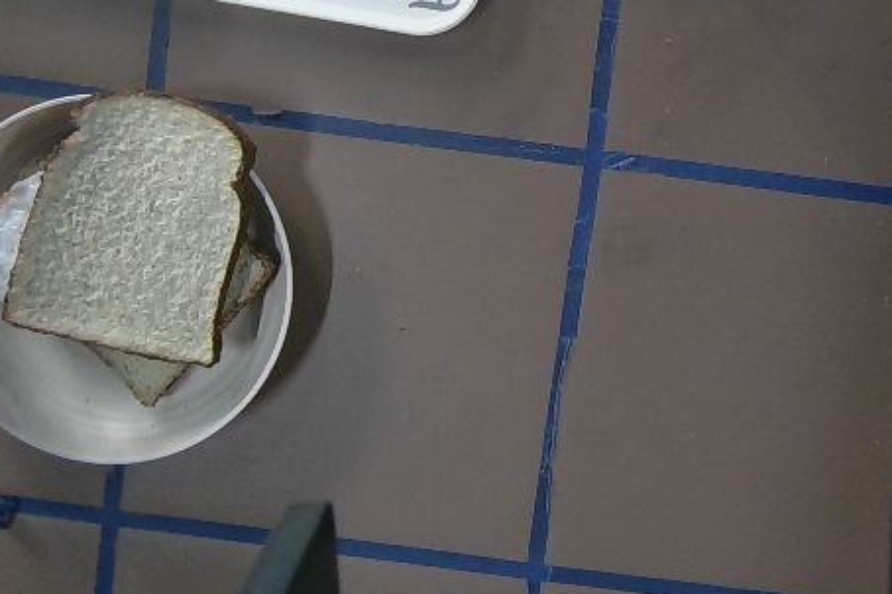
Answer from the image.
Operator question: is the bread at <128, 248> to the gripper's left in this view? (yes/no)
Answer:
yes
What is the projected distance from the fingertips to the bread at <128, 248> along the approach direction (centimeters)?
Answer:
30.7
